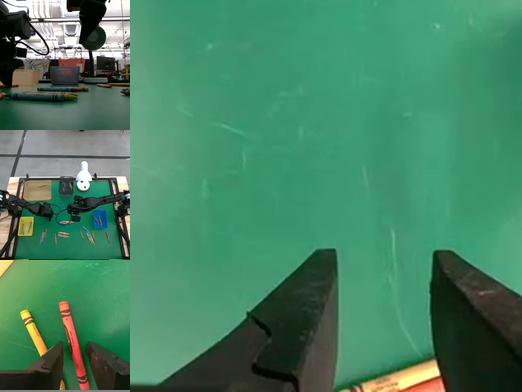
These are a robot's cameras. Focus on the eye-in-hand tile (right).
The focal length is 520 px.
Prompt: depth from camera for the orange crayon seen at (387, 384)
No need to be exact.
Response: 0.25 m.

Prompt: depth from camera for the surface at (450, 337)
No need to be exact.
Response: 0.09 m.

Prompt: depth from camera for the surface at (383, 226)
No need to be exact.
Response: 0.26 m.

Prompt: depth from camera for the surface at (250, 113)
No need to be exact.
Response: 0.24 m.

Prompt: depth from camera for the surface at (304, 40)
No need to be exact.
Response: 0.25 m.

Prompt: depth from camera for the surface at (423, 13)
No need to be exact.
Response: 0.26 m.

